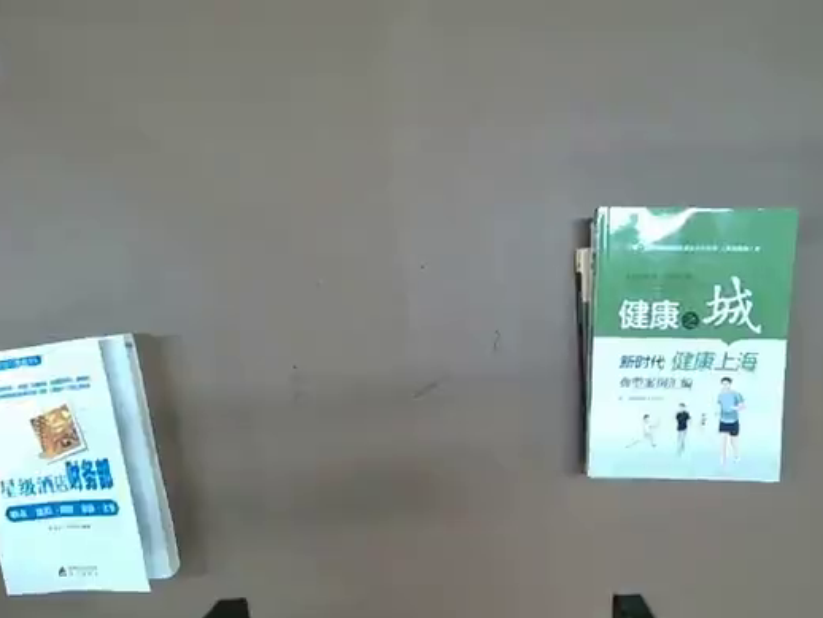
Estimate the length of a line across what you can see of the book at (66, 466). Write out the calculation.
Real size ~ 23.7 cm
Endpoints: (42, 344), (92, 590)
Size in pixels = sqrt((92 - 42)**2 + (590 - 344)**2) = 251 px
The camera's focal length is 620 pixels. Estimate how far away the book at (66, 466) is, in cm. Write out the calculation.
Distance = focal length * real size / size in pixels = 620 * 23.7 / 251 = 58.5 cm
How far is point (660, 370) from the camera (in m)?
0.545
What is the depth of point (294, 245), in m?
0.576
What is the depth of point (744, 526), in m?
0.599
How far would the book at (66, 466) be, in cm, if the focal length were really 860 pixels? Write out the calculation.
Distance = focal length * real size / size in pixels = 860 * 23.7 / 251 = 81.2 cm
